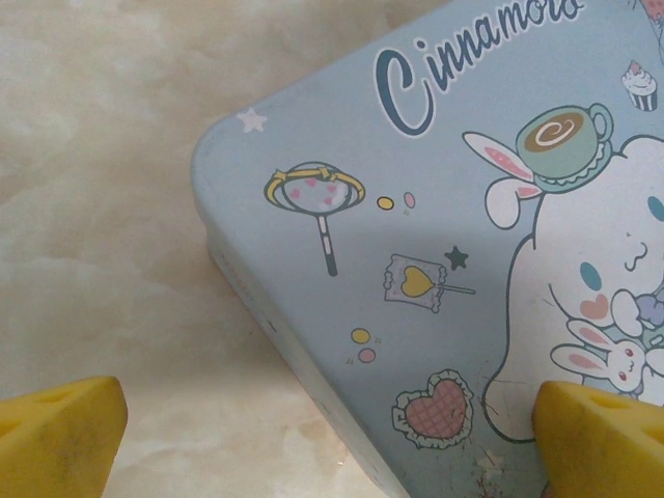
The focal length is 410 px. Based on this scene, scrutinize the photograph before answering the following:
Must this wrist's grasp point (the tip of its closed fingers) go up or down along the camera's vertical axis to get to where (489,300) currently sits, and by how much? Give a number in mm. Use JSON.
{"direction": "up", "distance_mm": 23}

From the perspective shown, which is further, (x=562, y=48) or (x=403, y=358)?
(x=562, y=48)

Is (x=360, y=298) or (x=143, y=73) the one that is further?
(x=143, y=73)

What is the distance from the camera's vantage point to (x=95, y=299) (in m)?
0.143

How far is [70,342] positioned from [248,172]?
99mm

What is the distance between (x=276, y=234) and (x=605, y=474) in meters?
0.075

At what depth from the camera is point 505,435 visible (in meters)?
0.089

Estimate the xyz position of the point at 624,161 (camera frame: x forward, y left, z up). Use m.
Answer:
(0.115, -0.086, 0.026)

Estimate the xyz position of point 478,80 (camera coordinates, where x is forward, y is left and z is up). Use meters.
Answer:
(0.107, -0.041, 0.045)

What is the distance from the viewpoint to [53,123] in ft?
0.495

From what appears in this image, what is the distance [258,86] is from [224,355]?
113mm

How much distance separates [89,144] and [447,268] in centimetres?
13.8

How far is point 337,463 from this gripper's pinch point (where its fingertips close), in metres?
0.073

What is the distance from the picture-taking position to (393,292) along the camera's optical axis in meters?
0.089

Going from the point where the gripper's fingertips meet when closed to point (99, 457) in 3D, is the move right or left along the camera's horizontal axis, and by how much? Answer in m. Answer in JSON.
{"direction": "left", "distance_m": 0.048}

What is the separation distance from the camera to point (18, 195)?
0.469 feet

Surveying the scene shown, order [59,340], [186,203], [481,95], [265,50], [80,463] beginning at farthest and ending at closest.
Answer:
[265,50], [186,203], [59,340], [481,95], [80,463]

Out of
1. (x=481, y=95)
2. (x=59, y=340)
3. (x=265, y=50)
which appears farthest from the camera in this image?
(x=265, y=50)

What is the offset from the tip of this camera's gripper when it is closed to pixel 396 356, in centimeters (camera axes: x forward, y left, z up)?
(-0.7, -1.4, 1.2)

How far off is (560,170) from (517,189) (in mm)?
16

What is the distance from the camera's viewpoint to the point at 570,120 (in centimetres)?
11.3

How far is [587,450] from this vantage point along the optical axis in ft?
0.248

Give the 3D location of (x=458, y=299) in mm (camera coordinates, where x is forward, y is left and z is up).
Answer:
(93, -30, -11)

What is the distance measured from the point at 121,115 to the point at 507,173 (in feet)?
0.463

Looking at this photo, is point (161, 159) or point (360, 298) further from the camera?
point (161, 159)

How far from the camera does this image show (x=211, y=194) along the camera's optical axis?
0.275 ft

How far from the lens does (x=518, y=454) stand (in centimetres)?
8.9
